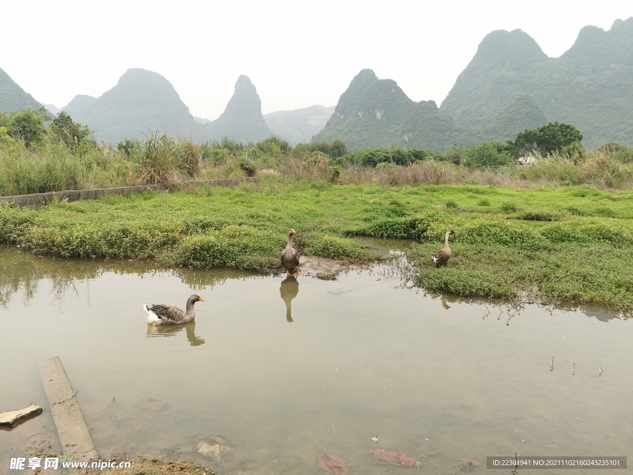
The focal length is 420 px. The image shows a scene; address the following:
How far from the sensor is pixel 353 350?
15.8 ft

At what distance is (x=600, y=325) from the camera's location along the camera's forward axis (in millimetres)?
5578

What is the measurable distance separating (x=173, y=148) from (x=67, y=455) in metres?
13.5

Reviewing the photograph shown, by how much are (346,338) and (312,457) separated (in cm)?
201

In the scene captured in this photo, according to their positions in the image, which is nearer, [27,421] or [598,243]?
[27,421]

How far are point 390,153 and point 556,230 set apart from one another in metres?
23.7

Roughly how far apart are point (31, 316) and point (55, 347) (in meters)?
1.21

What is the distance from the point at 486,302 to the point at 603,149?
19566 millimetres

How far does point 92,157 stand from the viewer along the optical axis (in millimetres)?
15516

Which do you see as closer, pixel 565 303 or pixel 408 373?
pixel 408 373

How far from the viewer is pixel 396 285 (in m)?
7.19

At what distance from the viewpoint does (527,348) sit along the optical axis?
491cm

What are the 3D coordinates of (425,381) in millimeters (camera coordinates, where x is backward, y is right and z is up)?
(-4191, 1092, -1439)

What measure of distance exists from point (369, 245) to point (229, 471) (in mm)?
7152

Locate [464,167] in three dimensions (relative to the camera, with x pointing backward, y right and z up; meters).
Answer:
(-26.12, 9.24, 4.34)

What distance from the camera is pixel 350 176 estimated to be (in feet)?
67.2

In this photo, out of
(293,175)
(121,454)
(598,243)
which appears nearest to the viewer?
(121,454)

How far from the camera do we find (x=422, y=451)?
3.28 meters

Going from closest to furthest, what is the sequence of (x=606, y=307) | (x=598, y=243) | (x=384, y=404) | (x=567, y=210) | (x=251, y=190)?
(x=384, y=404) → (x=606, y=307) → (x=598, y=243) → (x=567, y=210) → (x=251, y=190)

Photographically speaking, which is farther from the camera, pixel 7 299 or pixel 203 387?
pixel 7 299

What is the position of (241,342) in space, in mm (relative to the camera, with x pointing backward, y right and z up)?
(-4938, -886, -1236)

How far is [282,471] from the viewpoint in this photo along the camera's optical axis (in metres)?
3.03

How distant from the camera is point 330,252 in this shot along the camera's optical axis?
8.73 meters
